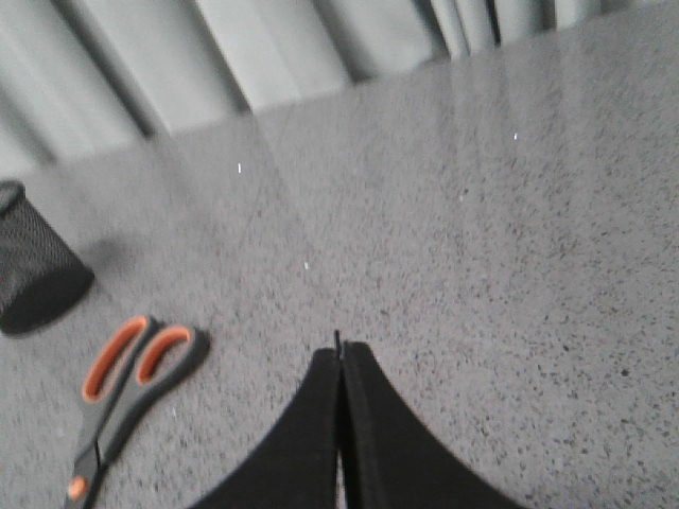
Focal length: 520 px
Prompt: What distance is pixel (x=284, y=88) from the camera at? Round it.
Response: Depth: 25in.

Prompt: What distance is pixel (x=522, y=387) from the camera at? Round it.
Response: Depth: 10in.

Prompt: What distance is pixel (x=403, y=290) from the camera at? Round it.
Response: Depth: 13in.

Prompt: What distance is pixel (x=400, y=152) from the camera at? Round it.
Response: Depth: 18in.

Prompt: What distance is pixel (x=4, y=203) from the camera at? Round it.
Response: Depth: 15in.

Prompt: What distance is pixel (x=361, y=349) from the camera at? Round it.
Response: Depth: 4in.

